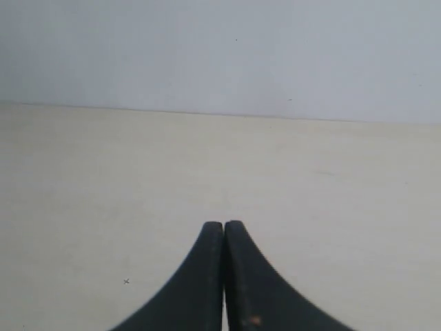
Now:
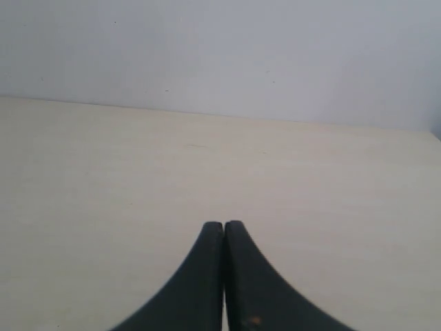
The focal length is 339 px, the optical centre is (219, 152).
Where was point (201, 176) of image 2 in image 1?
[337, 219]
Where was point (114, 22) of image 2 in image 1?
[239, 43]
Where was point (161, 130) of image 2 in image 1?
[290, 150]
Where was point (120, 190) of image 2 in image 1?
[258, 236]
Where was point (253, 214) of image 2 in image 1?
[397, 278]
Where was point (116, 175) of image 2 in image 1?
[253, 216]
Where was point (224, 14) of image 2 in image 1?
[362, 23]
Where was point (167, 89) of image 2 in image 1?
[293, 100]
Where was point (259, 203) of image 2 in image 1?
[403, 262]
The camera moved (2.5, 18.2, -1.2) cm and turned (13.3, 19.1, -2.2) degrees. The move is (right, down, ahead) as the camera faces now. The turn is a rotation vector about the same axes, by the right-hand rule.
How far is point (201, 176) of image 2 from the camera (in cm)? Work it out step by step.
Same point in image 1: (337, 219)
Lens distortion: small
Corrected for the turn = (337, 219) rotated by (-13.3, -19.1, 2.2) degrees = (219, 303)
Parallax in y = 303 − 176 = 127 px
Pixels from centre = 303 − 152 = 151 px
Depth = (focal length × move down − pixels from centre × move ahead) / parallax = (339 × 18.2 − 151 × (-1.2)) / 127 = (6169.8 − (-181.2)) / 127 = 6351 / 127 = 50.0 cm
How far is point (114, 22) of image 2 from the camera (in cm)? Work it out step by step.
Same point in image 1: (239, 43)
Lens distortion: small
Corrected for the turn = (239, 43) rotated by (-13.3, -19.1, 2.2) degrees = (128, 122)
Parallax in y = 122 − 22 = 100 px
Pixels from centre = 122 − 152 = -30 px
Depth = (focal length × move down − pixels from centre × move ahead) / parallax = (339 × 18.2 − (-30) × (-1.2)) / 100 = (6169.8 − 36) / 100 = 6133.8 / 100 = 61.3 cm
